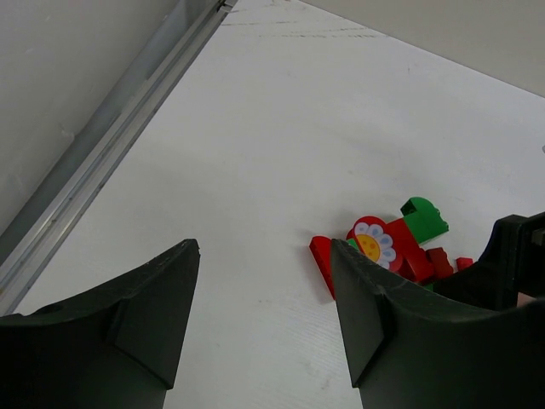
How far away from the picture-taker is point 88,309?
0.072 m

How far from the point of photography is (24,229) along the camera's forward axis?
36.8 centimetres

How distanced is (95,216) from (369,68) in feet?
1.405

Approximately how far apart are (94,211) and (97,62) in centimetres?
21.1

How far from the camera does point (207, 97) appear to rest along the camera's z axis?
16.86 inches

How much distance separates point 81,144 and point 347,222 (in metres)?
0.353

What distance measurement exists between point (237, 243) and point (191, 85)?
22.5 centimetres

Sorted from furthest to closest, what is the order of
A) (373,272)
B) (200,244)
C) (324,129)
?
(324,129) > (200,244) > (373,272)

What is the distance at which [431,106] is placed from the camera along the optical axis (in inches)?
19.34

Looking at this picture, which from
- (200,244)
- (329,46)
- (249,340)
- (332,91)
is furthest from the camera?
(329,46)

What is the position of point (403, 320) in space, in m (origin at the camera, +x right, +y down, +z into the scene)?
(0.025, 0.022, 0.066)

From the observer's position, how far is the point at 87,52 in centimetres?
39.5

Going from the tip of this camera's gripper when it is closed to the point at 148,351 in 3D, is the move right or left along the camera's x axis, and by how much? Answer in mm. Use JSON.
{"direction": "left", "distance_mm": 30}

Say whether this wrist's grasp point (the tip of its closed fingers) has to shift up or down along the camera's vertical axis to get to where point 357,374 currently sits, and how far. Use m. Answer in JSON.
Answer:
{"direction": "down", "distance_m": 0.035}

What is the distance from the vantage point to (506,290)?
243mm

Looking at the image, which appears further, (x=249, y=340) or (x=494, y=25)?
(x=494, y=25)

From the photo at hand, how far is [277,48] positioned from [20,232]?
408mm

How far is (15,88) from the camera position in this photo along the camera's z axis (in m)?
0.317

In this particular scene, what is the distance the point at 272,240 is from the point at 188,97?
21.6cm

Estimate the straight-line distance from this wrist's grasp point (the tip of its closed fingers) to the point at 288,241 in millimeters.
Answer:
212

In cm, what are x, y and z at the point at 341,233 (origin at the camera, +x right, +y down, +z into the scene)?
(7.4, 2.7, 37.5)

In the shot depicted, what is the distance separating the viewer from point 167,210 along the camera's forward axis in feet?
1.157

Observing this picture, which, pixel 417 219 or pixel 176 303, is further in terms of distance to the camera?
pixel 417 219

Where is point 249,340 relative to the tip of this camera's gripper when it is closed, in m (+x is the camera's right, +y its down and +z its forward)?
(-0.018, 0.106, 0.160)

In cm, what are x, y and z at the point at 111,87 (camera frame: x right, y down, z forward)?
(-23.3, -17.4, 47.2)

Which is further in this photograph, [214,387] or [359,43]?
[359,43]

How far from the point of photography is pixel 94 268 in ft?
1.031
